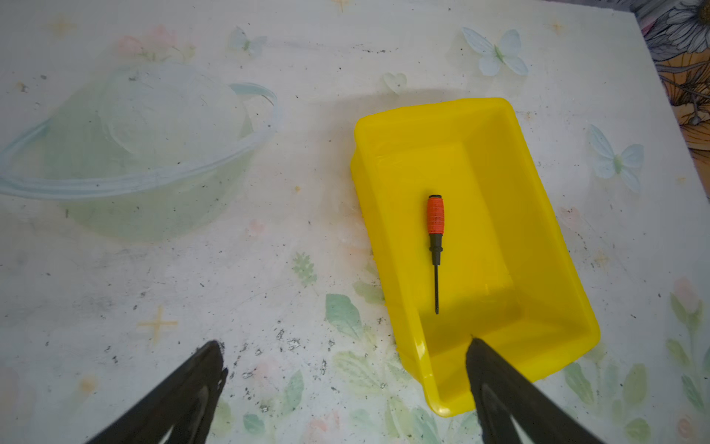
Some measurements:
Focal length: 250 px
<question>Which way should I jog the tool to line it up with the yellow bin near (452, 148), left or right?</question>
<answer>Right, no doubt.</answer>
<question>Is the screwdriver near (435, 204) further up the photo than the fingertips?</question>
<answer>Yes.</answer>
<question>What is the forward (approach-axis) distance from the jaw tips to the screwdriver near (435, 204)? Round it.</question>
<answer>20 cm along the approach axis.</answer>
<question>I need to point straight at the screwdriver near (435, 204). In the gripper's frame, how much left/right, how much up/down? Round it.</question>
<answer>It's 10 cm right and 3 cm down.</answer>
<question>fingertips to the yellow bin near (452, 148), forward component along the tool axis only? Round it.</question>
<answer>Looks like 27 cm.</answer>
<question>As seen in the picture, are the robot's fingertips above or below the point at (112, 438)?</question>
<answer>In the picture, the robot's fingertips are above the point at (112, 438).</answer>
